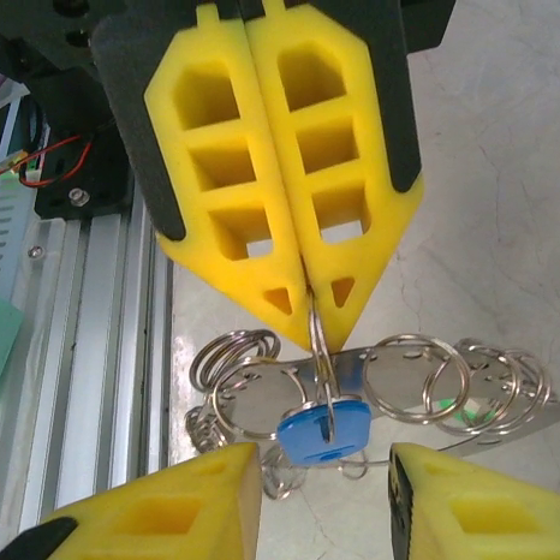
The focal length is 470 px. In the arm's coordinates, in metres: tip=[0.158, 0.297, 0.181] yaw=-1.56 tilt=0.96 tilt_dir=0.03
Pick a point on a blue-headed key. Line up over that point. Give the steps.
Blue-headed key: pixel (323, 435)
Where the gripper would land: (334, 516)
Error right in the picture: about -0.001 m
Error up in the picture: about 0.010 m
Picture right, in the arm's axes = (cos(yaw), sin(yaw)) = (cos(-1.56), sin(-1.56)) = (0.011, -1.000)
Picture up, in the arm's axes = (-sin(yaw), cos(yaw)) = (1.000, 0.011)
Move = error right * picture right + error up * picture up = -0.001 * (0.011, -1.000) + 0.010 * (1.000, 0.011) = (0.010, 0.001) m
Target = tip + move = (0.158, 0.297) + (0.010, 0.001) = (0.168, 0.298) m
Distance to move = sqrt(0.010^2 + 0.001^2) = 0.010 m
Lined up to begin with (within 0.02 m)? 0.010 < 0.02, so yes
